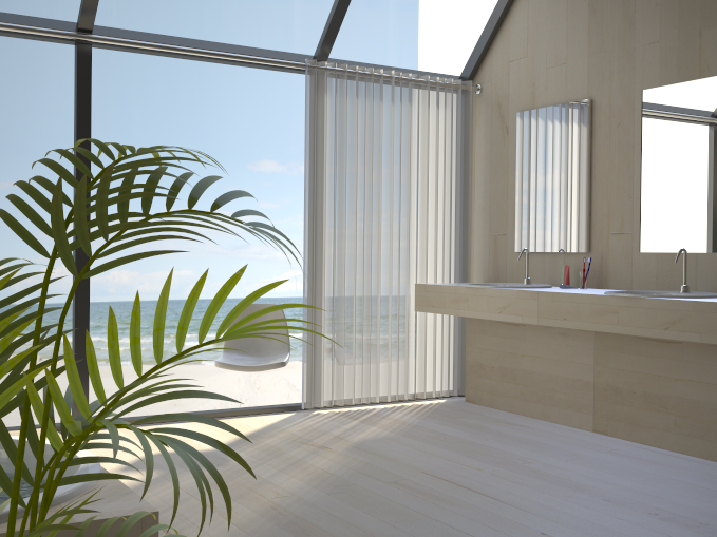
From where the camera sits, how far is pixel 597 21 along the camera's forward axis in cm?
516

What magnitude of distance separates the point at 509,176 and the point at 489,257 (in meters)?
0.55

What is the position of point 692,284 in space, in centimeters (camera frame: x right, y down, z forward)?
(167, 8, 456)

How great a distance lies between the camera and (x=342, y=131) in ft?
18.6

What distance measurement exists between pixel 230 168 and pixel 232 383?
359 cm

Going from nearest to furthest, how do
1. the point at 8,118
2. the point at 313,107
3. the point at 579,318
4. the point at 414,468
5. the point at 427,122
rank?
the point at 414,468, the point at 579,318, the point at 313,107, the point at 427,122, the point at 8,118

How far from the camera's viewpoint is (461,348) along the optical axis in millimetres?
6138

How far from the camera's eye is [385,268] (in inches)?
230

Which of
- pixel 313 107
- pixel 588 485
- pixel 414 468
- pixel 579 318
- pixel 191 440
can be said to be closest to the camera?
pixel 588 485

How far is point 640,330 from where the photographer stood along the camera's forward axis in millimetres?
4158

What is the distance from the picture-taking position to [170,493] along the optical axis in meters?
3.77

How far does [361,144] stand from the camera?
5.74 meters

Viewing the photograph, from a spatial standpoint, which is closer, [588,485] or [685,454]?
[588,485]

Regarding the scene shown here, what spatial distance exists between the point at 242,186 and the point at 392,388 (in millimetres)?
10350

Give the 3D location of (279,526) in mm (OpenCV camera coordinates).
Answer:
(-274, 901, 3292)

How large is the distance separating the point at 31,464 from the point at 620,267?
3064 mm

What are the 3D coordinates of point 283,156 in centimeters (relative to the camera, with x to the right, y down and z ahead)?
(-126, -189, 1593)

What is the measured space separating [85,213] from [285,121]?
14659 mm

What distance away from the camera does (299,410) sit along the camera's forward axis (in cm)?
568

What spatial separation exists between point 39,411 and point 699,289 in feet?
12.4

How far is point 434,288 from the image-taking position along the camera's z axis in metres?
5.65

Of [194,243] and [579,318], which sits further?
[194,243]

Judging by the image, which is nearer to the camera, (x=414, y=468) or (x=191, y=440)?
(x=414, y=468)
